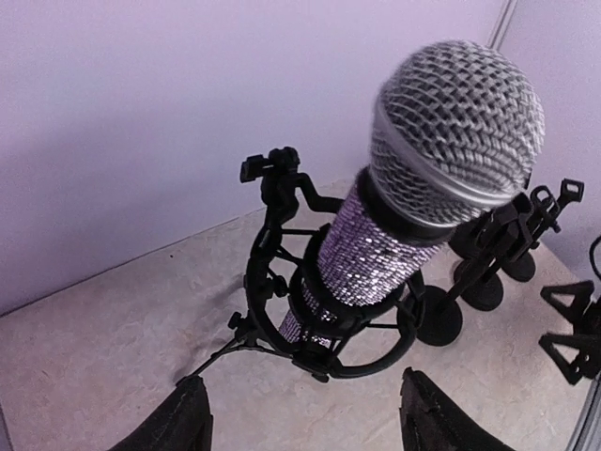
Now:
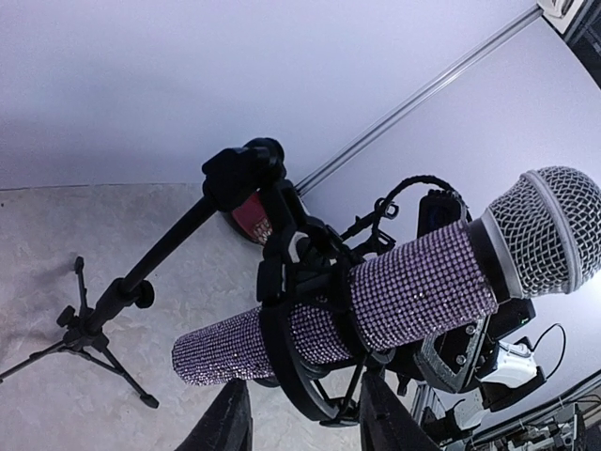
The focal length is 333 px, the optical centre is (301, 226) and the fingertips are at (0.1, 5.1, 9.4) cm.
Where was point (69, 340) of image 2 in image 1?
[239, 336]
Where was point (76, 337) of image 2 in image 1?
[243, 333]
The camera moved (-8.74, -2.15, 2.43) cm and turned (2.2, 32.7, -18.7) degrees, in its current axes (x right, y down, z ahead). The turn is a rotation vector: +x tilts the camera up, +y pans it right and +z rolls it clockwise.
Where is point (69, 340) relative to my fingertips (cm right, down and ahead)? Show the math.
Match in image 1: (239, 336)
Lens distortion: too large to triangulate
Depth: about 22.8 cm
Right of the camera: about -20.1 cm
Down from the camera: about 9.9 cm
Offset = (right, down, depth) - fingertips = (-20.1, 9.9, 22.8) - (0.1, 5.1, 9.4) = (-20.2, 4.8, 13.4) cm
Would closing now pinch that exact spot? no
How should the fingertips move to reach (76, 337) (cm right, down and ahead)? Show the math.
Match in image 1: (243, 333)
Lens distortion: too large to triangulate
Depth: about 23.0 cm
Right of the camera: about -19.4 cm
Down from the camera: about 9.6 cm
Offset = (right, down, depth) - fingertips = (-19.4, 9.6, 23.0) - (0.1, 5.1, 9.4) = (-19.5, 4.5, 13.6) cm
Would closing now pinch that exact spot? no
